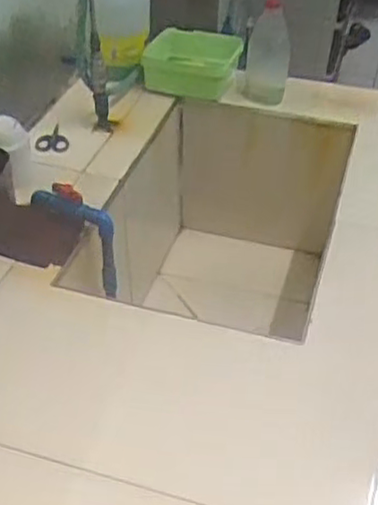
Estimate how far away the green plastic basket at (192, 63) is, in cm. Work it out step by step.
Edges: (141, 63), (238, 63)
Real span ≈ 21.9 cm
Span in pixels = 238 - 141 = 97 px
Focal length ≈ 690 px
Distance = focal length × real span / span in pixels = 690 × 21.9 / 97 = 155.8 cm
